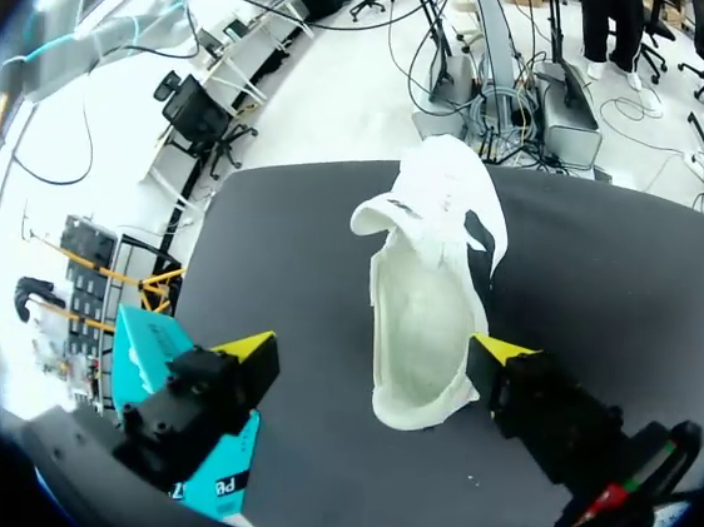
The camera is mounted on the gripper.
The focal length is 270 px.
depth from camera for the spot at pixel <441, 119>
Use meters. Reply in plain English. The spot at pixel <441, 119> lies at roughly 0.84 m from the camera.
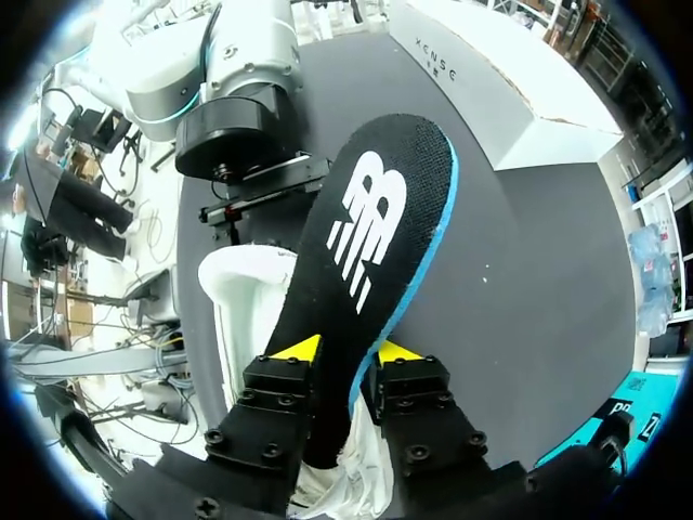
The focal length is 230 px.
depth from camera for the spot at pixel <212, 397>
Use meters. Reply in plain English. The spot at pixel <212, 397> lies at roughly 0.20 m from the camera.
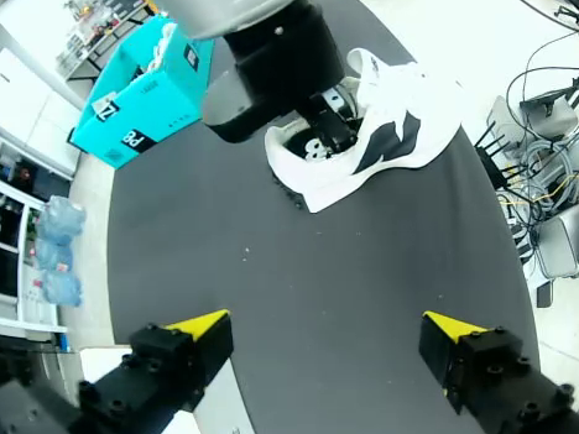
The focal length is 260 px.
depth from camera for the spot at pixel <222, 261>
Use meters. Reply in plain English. The spot at pixel <222, 261> lies at roughly 0.37 m from the camera.
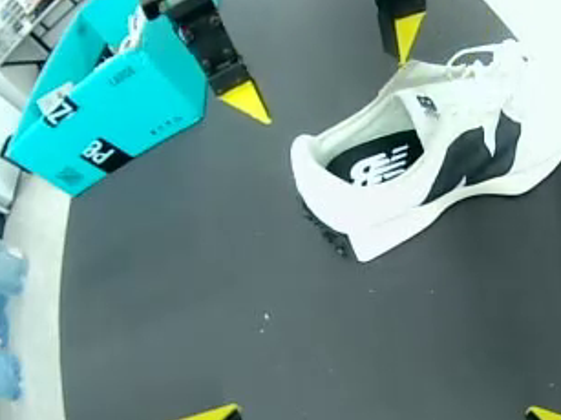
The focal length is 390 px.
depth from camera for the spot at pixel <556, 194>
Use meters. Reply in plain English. The spot at pixel <556, 194> lies at roughly 0.28 m from the camera.
